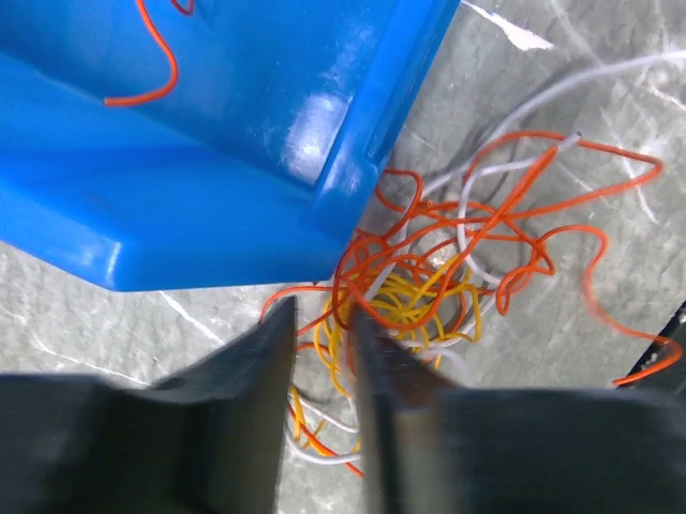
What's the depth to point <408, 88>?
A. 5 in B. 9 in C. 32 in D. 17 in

A. 5 in

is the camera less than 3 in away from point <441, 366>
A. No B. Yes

A. No

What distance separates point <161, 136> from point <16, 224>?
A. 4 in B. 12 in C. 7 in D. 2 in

A. 4 in

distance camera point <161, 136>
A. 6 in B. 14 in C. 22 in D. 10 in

A. 6 in

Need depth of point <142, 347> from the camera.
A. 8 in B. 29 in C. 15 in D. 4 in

A. 8 in

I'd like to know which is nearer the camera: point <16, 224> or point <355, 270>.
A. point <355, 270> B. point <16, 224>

B. point <16, 224>

